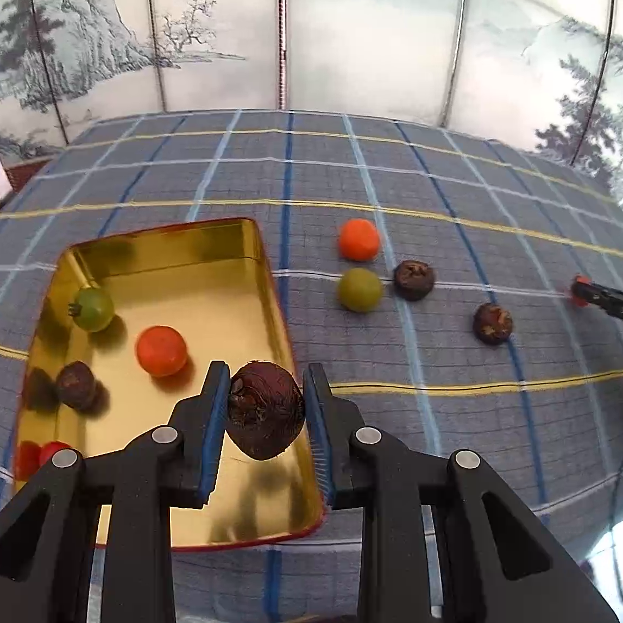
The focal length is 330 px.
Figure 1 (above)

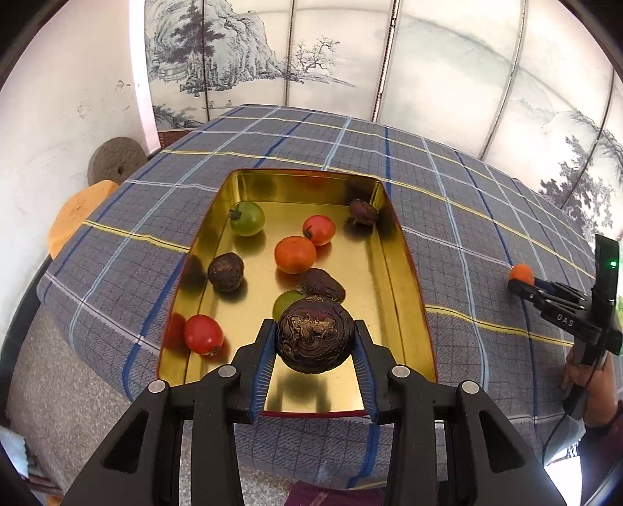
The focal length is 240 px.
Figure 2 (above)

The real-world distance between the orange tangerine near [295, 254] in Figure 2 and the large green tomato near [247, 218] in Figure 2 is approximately 66 mm.
